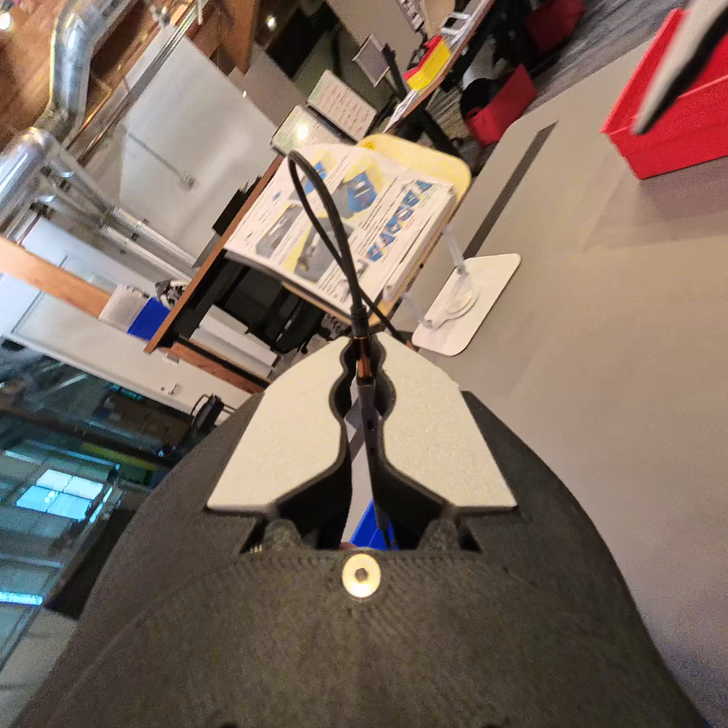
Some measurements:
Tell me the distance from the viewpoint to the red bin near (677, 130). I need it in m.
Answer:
The red bin near (677, 130) sits 0.37 m from the camera.
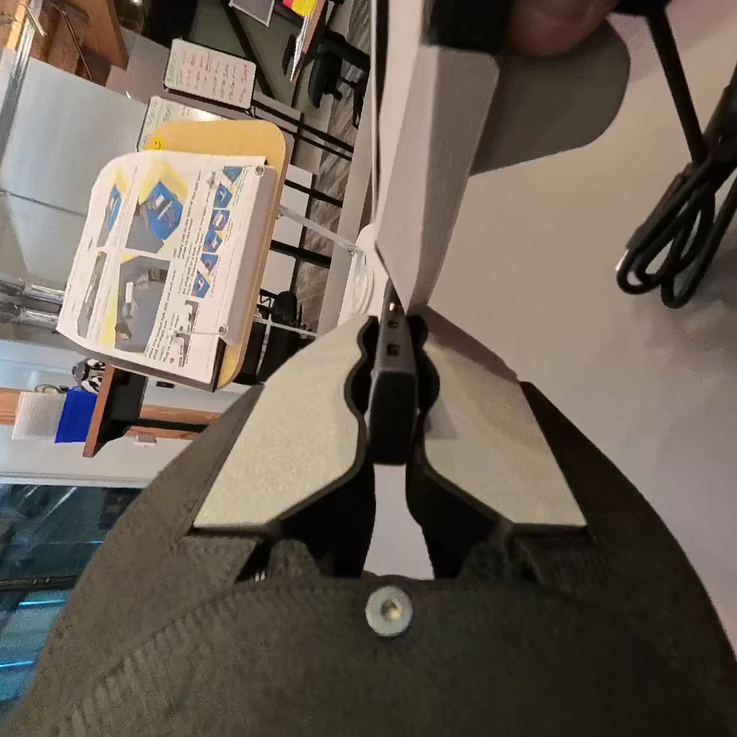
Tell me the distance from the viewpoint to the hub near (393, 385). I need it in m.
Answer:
The hub near (393, 385) sits 0.08 m from the camera.
